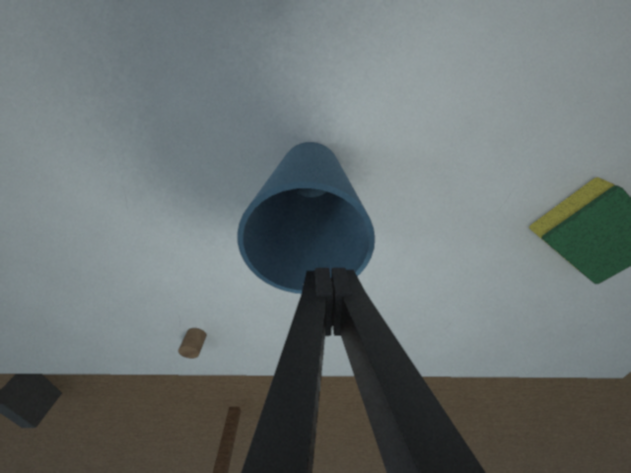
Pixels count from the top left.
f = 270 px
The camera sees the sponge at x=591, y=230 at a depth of 9in.
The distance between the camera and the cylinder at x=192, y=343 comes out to 13in.
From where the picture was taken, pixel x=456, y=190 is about 9in away.
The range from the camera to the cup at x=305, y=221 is 8in.
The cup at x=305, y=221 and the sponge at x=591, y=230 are 10in apart.
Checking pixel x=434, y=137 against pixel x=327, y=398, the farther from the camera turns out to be pixel x=327, y=398.
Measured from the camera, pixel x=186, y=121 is 8in away.
